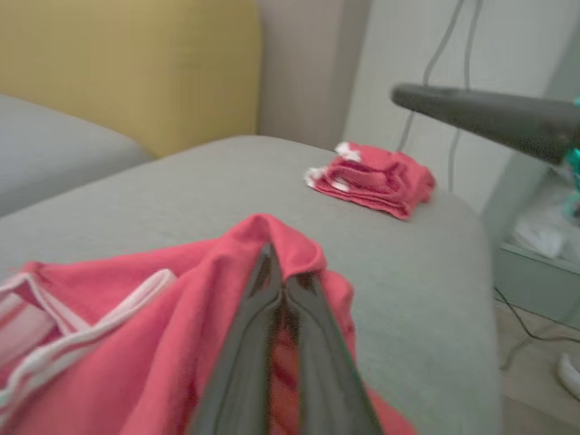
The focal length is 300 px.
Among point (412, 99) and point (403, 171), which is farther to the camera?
point (403, 171)

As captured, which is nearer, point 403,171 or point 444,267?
point 444,267

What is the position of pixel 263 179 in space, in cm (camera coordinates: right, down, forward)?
(-3.8, -5.3, 41.4)

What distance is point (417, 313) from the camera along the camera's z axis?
24.5cm

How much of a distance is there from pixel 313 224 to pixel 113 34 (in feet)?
1.841

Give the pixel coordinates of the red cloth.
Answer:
[138,314]

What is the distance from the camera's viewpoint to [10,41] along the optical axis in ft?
2.234

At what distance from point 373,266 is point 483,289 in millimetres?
107

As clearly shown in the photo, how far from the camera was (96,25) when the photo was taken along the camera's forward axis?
22.20 inches

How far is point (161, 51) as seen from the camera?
535 millimetres

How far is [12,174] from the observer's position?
17.40 inches

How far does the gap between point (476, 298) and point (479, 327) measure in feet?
0.126

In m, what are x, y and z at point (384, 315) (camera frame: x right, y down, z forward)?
(0.077, 0.080, 0.237)

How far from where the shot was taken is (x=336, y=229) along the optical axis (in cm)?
33.1

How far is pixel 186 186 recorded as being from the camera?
1.226 ft

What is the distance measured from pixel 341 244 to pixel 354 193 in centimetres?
10.8

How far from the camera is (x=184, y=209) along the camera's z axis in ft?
1.070
